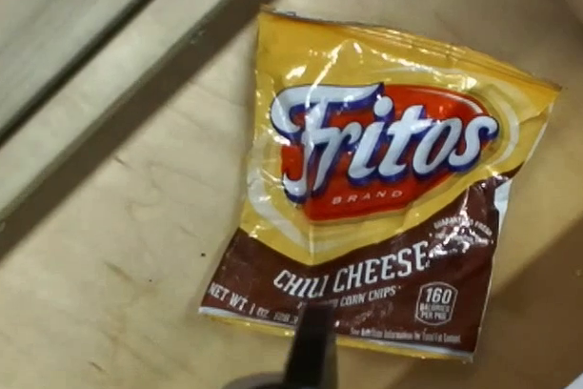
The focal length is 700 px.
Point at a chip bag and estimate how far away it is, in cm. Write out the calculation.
Pixel: (400, 121)
Opposite edges: (350, 344), (412, 36)
Span in pixels = √((412 - 350)² + (344 - 36)²) = 314 px
True span ≈ 13.5 cm
Distance from the camera = focal length · true span / span in pixels = 700 · 13.5 / 314 = 30.1 cm
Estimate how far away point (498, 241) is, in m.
0.32
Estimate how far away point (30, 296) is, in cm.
29.1
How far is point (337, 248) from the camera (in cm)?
30.2
